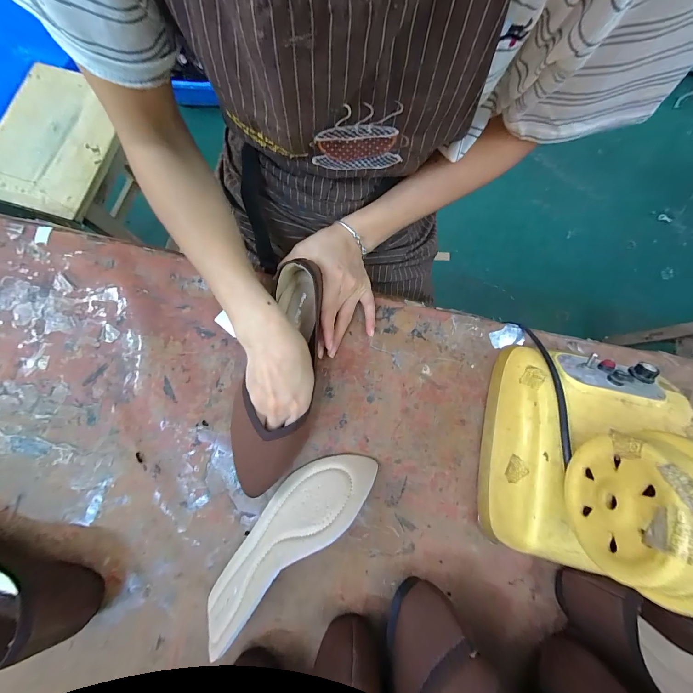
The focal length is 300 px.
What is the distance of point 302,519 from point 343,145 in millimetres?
357

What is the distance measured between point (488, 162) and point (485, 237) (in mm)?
932

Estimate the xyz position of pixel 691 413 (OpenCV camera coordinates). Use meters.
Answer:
(0.331, 0.064, 0.290)

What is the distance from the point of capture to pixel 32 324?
36.3 cm

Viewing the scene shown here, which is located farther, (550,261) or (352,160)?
(550,261)

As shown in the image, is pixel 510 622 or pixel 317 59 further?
pixel 510 622

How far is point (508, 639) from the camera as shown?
1.023 ft

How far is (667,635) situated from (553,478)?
22.0 centimetres

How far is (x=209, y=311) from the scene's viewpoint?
0.37m

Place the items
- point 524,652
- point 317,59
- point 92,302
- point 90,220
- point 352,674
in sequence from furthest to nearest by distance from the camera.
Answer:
point 90,220
point 92,302
point 524,652
point 352,674
point 317,59

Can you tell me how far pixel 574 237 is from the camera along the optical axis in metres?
1.22

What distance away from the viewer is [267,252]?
1.241ft

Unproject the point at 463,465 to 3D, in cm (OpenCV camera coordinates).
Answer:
(13.4, 13.6, 34.4)

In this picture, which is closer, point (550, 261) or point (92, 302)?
point (92, 302)

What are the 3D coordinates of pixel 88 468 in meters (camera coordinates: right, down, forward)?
(-0.288, 0.136, 0.337)

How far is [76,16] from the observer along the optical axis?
0.19 m

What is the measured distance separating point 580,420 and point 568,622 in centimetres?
21.9

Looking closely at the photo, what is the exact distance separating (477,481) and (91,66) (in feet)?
1.61

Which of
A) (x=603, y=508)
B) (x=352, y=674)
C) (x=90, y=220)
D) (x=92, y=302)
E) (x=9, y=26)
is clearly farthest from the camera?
(x=9, y=26)

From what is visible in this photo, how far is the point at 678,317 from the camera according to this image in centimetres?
110.5

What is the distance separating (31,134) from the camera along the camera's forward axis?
0.62 meters

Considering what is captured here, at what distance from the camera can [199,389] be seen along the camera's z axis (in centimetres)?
35.3

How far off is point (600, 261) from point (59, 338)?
5.353 feet
